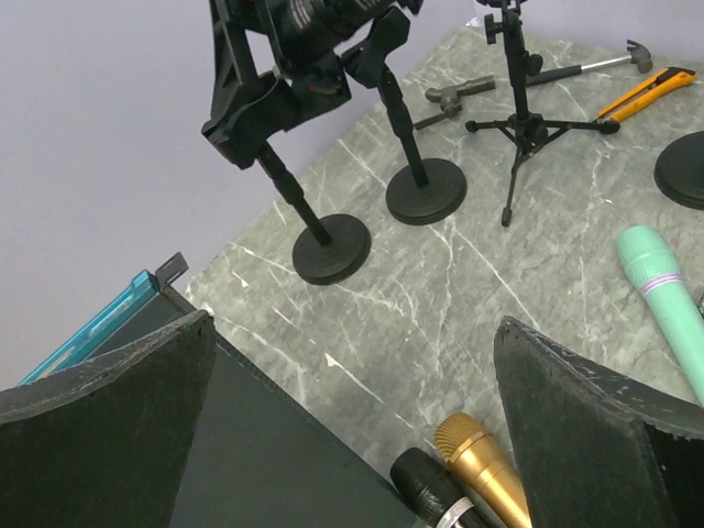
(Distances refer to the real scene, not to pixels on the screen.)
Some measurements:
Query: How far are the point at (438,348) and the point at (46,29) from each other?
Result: 0.521 meters.
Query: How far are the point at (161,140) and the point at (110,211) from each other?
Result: 0.110 meters.
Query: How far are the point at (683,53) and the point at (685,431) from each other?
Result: 0.779 meters.
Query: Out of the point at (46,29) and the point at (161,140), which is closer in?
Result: The point at (46,29).
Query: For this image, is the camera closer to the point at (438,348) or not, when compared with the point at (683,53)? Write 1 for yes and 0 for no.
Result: 1
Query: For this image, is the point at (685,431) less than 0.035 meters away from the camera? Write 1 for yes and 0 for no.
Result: 0
